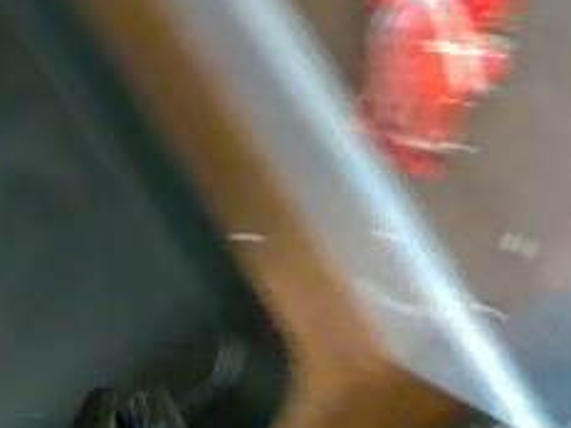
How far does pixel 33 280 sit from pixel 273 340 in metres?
0.093

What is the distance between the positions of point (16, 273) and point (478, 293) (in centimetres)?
18.4

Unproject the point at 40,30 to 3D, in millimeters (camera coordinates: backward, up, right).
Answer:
(-283, 67, -90)

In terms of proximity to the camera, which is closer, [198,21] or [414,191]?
[198,21]

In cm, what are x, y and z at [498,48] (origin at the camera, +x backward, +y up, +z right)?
(-35.2, 7.0, 8.7)

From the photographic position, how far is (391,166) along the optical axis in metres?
0.331

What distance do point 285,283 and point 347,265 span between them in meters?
0.026

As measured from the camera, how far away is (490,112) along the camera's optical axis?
350 mm

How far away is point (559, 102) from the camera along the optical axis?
36.2 centimetres

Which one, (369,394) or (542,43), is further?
(542,43)

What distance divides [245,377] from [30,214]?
3.97 inches

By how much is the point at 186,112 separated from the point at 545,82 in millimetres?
156

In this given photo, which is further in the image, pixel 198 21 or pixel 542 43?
pixel 542 43

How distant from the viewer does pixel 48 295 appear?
283mm

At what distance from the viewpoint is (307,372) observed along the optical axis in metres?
0.318

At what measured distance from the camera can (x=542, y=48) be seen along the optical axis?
0.360 meters

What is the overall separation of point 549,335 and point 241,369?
0.430ft

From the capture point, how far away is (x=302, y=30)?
0.320m

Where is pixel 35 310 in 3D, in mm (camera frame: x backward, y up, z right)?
(-281, -35, -90)

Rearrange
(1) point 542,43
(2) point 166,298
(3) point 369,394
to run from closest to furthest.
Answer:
(2) point 166,298
(3) point 369,394
(1) point 542,43

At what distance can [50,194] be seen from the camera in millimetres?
284

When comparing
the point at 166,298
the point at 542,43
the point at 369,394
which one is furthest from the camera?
the point at 542,43

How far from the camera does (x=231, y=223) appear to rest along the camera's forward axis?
0.308 meters
